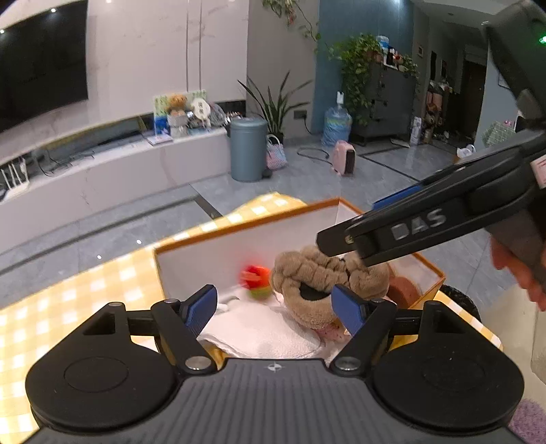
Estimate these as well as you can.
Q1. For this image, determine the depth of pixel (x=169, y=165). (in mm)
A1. about 1445 millimeters

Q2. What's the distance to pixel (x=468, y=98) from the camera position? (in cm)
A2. about 349.0 centimeters

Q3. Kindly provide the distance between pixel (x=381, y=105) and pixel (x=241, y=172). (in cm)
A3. about 175.8 centimeters

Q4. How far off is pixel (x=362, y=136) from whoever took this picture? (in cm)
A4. about 239.9 centimeters

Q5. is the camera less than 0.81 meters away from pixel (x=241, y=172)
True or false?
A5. false

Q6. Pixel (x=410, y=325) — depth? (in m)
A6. about 0.084 meters

